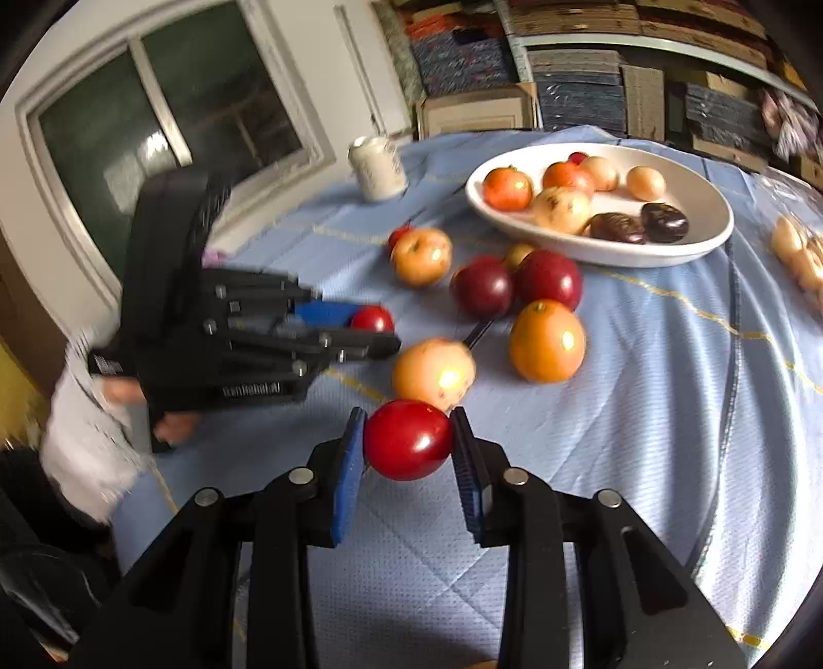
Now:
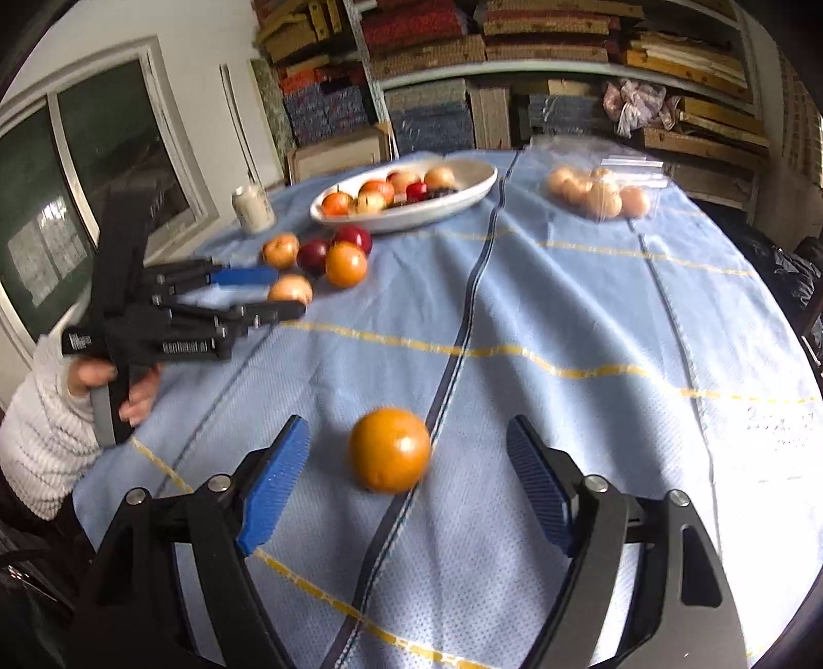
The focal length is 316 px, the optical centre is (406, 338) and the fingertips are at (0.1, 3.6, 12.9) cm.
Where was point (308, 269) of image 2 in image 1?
[469, 310]
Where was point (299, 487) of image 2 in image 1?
out of view
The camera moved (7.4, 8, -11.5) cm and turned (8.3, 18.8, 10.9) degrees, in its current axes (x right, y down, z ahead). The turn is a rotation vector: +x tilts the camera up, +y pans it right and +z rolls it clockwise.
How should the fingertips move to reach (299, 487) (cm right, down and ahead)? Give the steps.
Match in image 1: out of view, so can't triangulate
Depth by eye ~ 14.4 cm
Right of the camera ~ -5.5 cm
Down from the camera ~ 7.7 cm
Offset = (right, down, depth) - fingertips = (-5.5, 7.7, 14.4) - (0.1, 3.6, 12.9) = (-5.6, 4.1, 1.5) cm
Would closing now pinch that exact spot? no
